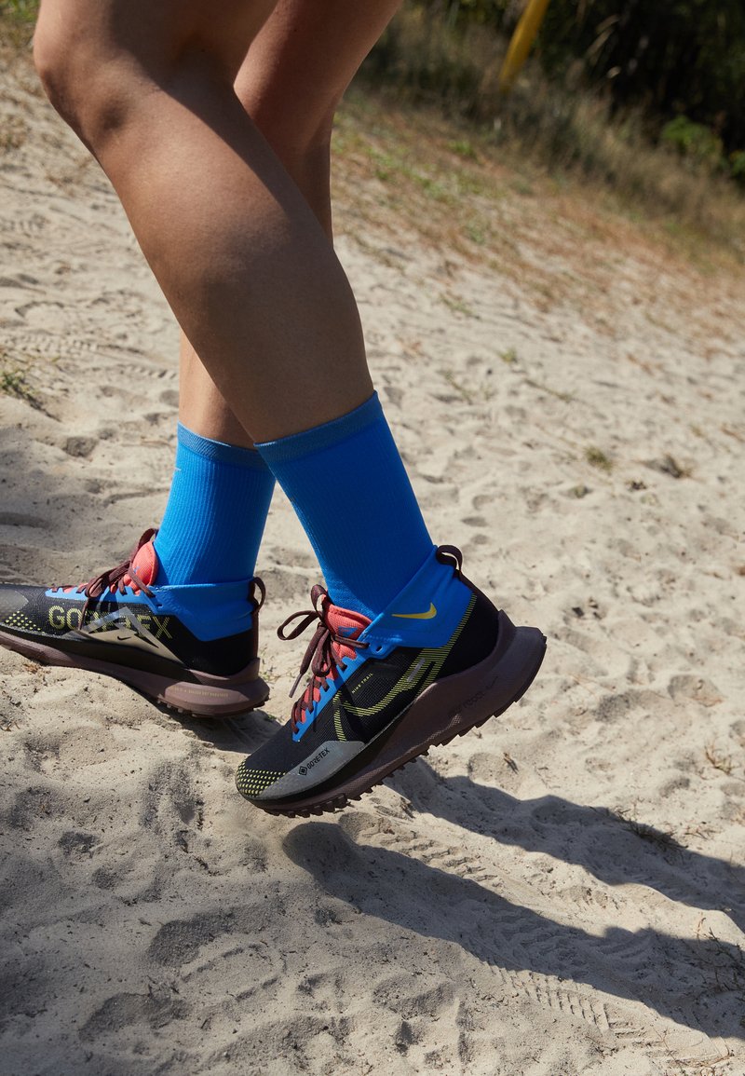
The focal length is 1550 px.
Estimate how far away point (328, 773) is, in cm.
123.3
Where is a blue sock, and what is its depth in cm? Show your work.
Location: (355, 505)
Opposite edges: (325, 423), (389, 602)
Size in the image = sqrt((389 - 325)^2 + (602 - 423)^2) = 190 px
True size: about 14.4 cm
Depth = focal length * true size / size in the image = 1550 * 14.4 / 190 = 117.5 cm
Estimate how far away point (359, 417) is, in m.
1.147
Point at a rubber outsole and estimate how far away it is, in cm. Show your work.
Location: (428, 715)
Opposite edges: (269, 813), (544, 644)
Size in the image = sqrt((544 - 269)^2 + (813 - 644)^2) = 323 px
True size: about 25.7 cm
Depth = focal length * true size / size in the image = 1550 * 25.7 / 323 = 123.3 cm
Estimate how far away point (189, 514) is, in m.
1.348
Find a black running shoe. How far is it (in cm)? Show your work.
Location: (389, 688)
Opposite edges: (241, 794), (499, 611)
Size in the image = sqrt((499 - 241)^2 + (794 - 611)^2) = 316 px
True size: about 25.1 cm
Depth = focal length * true size / size in the image = 1550 * 25.1 / 316 = 123.1 cm
